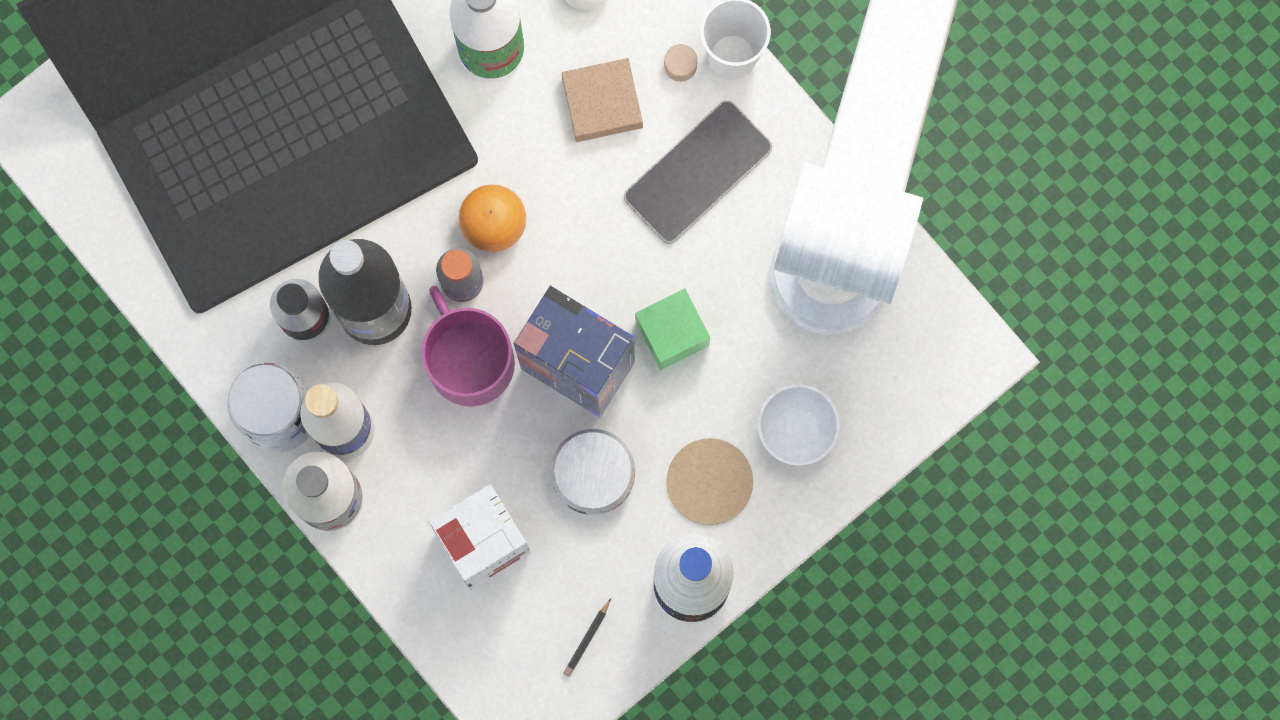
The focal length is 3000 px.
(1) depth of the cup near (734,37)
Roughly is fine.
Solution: 3.1 m
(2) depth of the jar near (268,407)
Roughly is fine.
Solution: 2.9 m
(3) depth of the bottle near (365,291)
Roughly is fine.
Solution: 2.9 m
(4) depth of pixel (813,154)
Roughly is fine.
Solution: 3.1 m
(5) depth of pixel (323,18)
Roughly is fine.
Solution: 3.1 m
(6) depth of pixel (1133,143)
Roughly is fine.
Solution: 3.9 m
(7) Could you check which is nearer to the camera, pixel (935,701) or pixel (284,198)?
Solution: pixel (284,198)
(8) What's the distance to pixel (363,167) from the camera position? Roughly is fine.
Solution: 3.1 m
